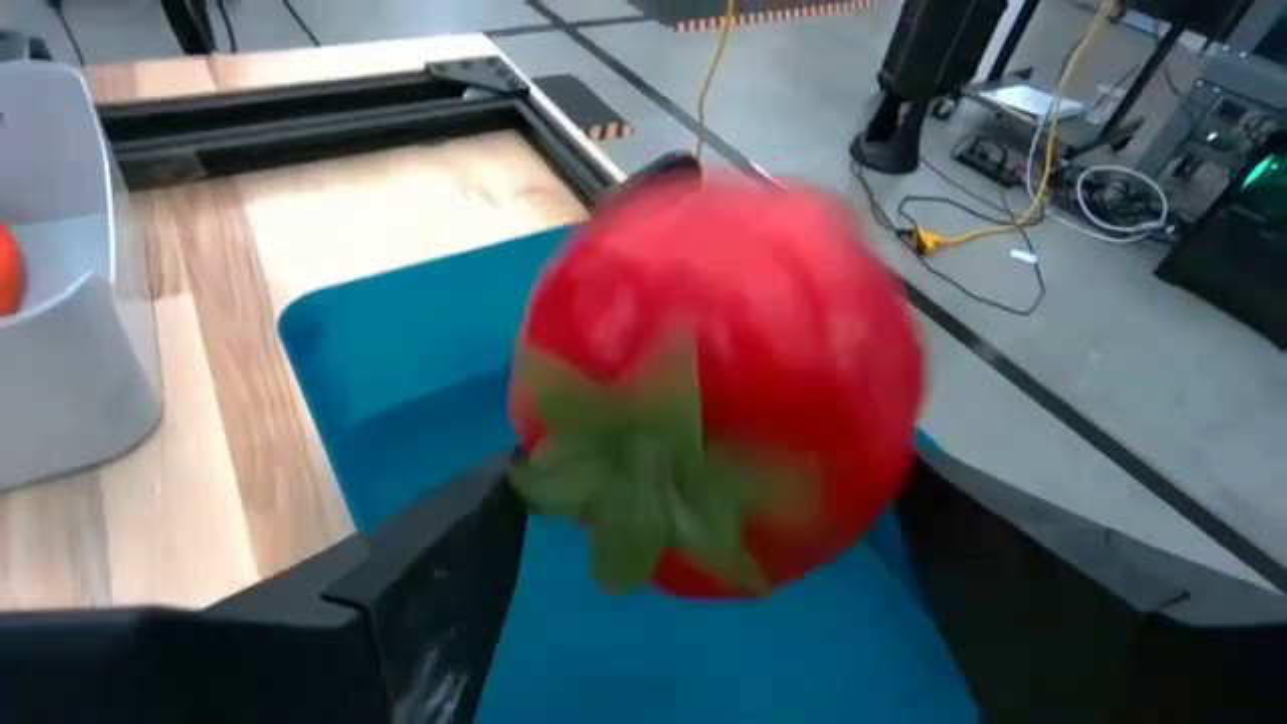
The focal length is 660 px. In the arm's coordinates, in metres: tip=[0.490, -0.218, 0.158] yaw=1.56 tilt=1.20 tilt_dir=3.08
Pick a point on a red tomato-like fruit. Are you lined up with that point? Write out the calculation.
Red tomato-like fruit: at (716, 391)
Where the gripper would land, going straight down: (717, 478)
Error right in the image ≈ -0.005 m
Error up in the image ≈ -0.006 m (as if seen from straight overhead; perspective puts the point's pixel above the landing spot)
Image right, in the arm's axes = (cos(yaw), sin(yaw)) = (cos(1.56), sin(1.56)) = (0.011, 1.000)
Image up, in the arm's axes = (-sin(yaw), cos(yaw)) = (-1.000, 0.011)
Move = error right × image right + error up × image up = -0.005 × (0.011, 1.000) + (-0.006) × (-1.000, 0.011) = (0.006, -0.005) m
New position = tip + move = (0.490, -0.218) + (0.006, -0.005) = (0.496, -0.223) m
Distance to move = √(0.006² + (-0.005)²) = 0.008 m
Lined up (within 0.02 m)? 0.008 < 0.02, so yes
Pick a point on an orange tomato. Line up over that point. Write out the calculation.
Orange tomato: at (11, 258)
Where the gripper would land, going straight down: (717, 478)
Error right in the image ≈ -0.299 m
Error up in the image ≈ 0.193 m
Image right, in the arm's axes = (cos(yaw), sin(yaw)) = (cos(1.56), sin(1.56)) = (0.011, 1.000)
Image up, in the arm's axes = (-sin(yaw), cos(yaw)) = (-1.000, 0.011)
Move = error right × image right + error up × image up = -0.299 × (0.011, 1.000) + 0.193 × (-1.000, 0.011) = (-0.196, -0.297) m
New position = tip + move = (0.490, -0.218) + (-0.196, -0.297) = (0.294, -0.515) m
Distance to move = √((-0.196)² + (-0.297)²) = 0.356 m
Lined up before the move (within 0.02 m)? 0.356 ≥ 0.02, so no
